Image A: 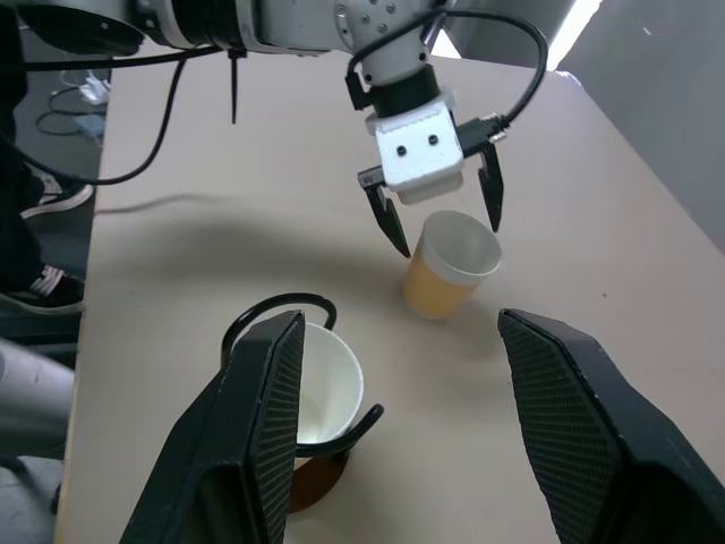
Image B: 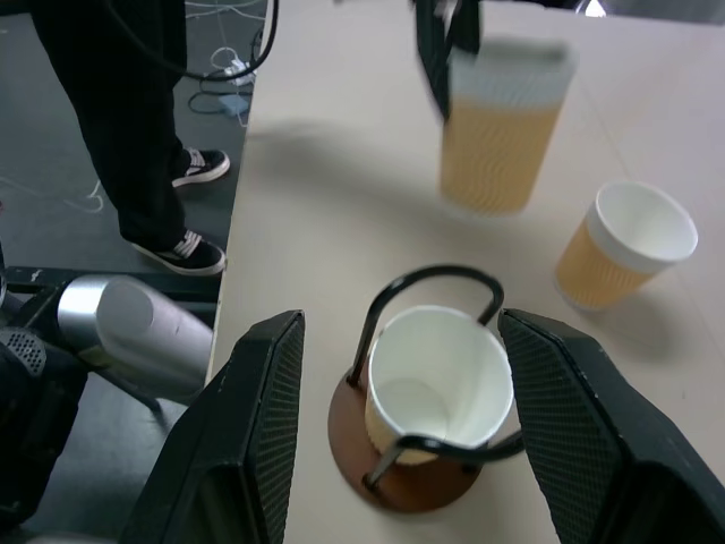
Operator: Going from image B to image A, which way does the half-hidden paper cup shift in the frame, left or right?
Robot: left
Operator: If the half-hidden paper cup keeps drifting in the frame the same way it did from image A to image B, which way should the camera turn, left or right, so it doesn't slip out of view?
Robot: right
